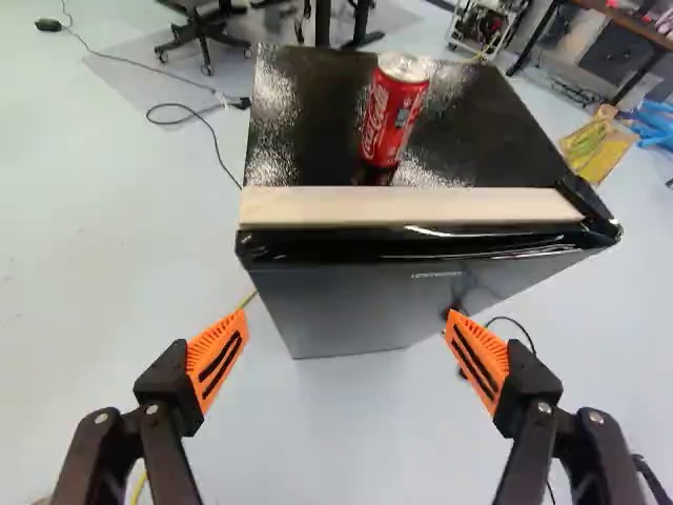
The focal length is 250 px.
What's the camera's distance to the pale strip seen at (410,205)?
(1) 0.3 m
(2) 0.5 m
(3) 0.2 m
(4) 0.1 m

(1)

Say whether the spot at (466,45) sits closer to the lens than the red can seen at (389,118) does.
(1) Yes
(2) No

(2)

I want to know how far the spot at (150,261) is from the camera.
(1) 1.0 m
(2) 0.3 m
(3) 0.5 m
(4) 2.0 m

(1)

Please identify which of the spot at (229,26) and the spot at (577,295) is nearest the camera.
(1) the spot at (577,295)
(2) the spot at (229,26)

(1)

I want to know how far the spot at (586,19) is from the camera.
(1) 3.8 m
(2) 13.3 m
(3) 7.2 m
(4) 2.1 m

(4)

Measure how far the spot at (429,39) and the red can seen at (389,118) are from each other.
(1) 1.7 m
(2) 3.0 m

(2)

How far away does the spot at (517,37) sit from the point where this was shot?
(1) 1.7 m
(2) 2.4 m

(2)

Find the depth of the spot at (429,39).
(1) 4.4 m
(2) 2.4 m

(2)

